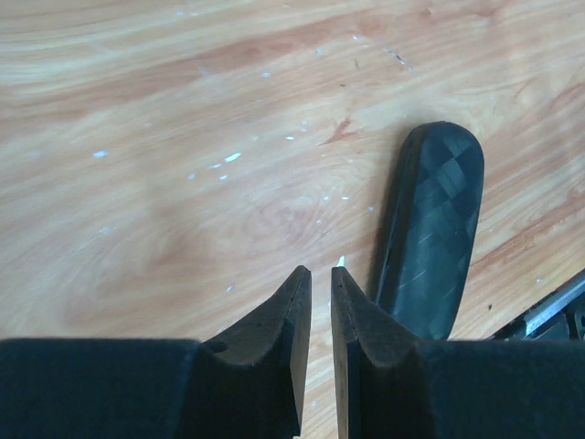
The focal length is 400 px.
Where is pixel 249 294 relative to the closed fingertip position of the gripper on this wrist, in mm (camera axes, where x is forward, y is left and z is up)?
(98, 37, -26)

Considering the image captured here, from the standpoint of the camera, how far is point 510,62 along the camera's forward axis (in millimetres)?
309

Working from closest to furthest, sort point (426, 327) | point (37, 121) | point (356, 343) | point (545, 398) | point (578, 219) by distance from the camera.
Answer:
point (545, 398)
point (356, 343)
point (37, 121)
point (426, 327)
point (578, 219)

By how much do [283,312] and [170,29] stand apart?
7.48 inches

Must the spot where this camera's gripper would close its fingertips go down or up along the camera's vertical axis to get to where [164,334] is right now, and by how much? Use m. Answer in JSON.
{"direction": "down", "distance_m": 0.046}

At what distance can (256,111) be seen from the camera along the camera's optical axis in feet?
0.790

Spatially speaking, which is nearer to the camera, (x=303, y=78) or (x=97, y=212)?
(x=97, y=212)

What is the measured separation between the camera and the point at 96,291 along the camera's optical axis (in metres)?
0.218

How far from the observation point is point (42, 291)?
8.26 inches

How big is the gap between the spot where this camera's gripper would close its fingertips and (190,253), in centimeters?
10.9

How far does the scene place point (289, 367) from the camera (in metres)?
0.076

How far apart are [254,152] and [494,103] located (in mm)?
203

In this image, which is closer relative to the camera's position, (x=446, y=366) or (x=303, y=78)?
(x=446, y=366)

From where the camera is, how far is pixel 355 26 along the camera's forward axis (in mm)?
260

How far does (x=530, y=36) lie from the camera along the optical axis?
31.5 cm

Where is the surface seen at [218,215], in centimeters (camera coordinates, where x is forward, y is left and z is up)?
(23.7, 4.4, 0.2)

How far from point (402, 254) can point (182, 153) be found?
15.0 centimetres

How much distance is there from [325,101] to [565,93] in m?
0.237

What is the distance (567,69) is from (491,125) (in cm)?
10.6

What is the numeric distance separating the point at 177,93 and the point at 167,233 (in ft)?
0.258

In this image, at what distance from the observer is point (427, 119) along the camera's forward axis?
0.284 m

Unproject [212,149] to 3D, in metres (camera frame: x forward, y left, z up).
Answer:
(0.234, 0.046, 0.041)

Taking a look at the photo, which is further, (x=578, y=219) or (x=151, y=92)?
(x=578, y=219)

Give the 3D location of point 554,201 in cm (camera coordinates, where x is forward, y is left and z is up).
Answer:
(33.8, -23.6, 1.6)

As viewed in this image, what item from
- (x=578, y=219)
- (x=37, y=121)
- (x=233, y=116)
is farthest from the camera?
(x=578, y=219)

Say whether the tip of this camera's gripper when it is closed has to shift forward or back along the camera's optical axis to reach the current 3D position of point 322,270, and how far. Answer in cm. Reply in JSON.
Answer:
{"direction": "forward", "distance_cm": 11.5}

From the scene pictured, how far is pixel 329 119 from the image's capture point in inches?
10.15
